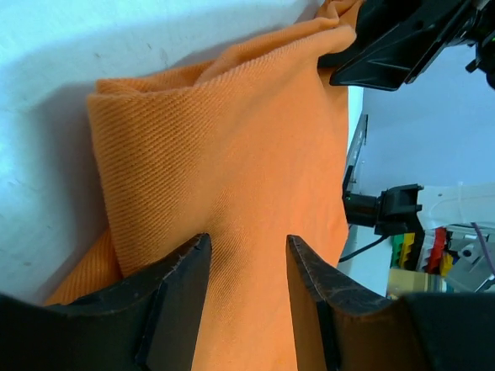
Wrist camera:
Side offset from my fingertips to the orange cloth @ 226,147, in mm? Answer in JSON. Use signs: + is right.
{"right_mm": -8}

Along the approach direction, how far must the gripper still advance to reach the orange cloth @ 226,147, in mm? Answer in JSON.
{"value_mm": 30}

